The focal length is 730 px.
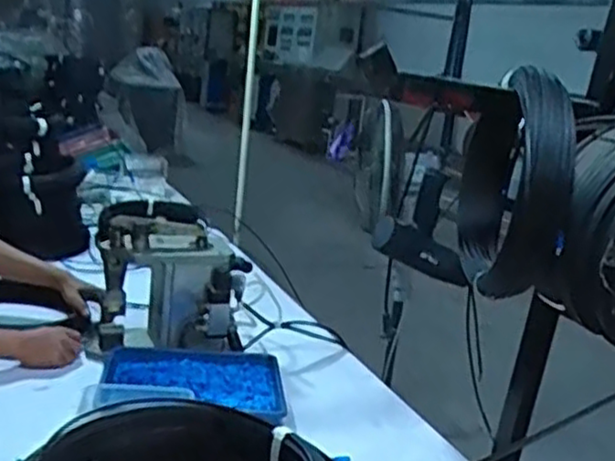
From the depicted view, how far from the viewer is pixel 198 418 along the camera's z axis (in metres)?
0.796

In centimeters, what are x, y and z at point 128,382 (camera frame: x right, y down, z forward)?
(-33.1, 28.0, 134.7)

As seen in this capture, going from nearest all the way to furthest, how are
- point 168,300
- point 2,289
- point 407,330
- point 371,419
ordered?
point 371,419 → point 168,300 → point 2,289 → point 407,330

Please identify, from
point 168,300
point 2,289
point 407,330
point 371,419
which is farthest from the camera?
point 407,330

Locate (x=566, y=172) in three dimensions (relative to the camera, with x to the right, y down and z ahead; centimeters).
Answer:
(31.1, -6.9, 87.8)

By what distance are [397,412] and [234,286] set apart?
405 millimetres

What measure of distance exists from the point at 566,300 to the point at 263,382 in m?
0.629

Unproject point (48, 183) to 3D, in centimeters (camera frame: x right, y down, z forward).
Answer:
(-73.9, -13.3, 209.1)

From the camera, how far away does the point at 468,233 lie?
1.132m

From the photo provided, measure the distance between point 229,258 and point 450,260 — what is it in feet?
1.433

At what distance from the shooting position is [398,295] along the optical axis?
8.242 feet

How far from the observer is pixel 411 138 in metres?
2.407

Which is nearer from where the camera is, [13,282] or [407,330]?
[13,282]

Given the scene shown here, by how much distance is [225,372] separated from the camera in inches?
53.82

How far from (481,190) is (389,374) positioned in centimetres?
176.8

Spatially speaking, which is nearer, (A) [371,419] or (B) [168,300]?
(A) [371,419]

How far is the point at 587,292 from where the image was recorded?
89.7 centimetres

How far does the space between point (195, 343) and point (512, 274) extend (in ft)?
2.455

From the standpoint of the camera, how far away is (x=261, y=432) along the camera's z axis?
0.786m

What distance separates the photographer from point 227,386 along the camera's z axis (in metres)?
1.357

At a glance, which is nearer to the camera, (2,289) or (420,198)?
(420,198)

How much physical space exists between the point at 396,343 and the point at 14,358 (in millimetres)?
1557

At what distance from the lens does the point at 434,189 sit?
1381 millimetres
